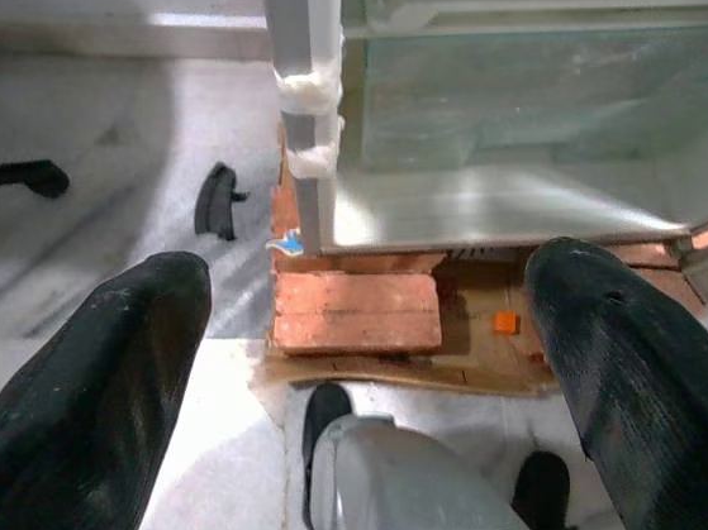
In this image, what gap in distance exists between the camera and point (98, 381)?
5.9 centimetres

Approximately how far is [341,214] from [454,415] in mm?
352

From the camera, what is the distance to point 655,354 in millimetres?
64

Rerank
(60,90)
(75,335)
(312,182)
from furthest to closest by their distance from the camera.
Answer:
1. (60,90)
2. (312,182)
3. (75,335)

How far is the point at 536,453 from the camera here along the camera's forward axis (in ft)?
2.327

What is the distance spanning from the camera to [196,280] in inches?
3.65

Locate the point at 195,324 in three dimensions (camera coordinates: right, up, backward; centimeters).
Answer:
(-2.9, -1.1, -9.3)

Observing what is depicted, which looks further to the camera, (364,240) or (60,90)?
(60,90)

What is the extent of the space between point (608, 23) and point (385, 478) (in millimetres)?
319

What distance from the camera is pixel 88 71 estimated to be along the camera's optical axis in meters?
0.853

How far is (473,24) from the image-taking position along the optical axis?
1.079ft

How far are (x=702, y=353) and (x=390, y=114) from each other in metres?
0.409

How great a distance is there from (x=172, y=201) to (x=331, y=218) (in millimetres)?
431

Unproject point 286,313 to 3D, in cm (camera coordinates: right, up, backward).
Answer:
(-8.3, -5.8, -62.3)

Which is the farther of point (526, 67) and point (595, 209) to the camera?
point (595, 209)

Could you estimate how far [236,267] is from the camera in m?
0.763

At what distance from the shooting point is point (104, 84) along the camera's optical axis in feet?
2.780

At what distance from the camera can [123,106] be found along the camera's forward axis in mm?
837

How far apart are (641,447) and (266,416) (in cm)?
67.5

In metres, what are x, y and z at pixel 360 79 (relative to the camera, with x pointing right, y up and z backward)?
(0.004, 0.144, -0.389)

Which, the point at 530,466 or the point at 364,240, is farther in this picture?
the point at 530,466

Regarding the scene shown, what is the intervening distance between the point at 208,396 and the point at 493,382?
387 mm

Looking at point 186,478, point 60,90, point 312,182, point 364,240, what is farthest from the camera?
point 60,90
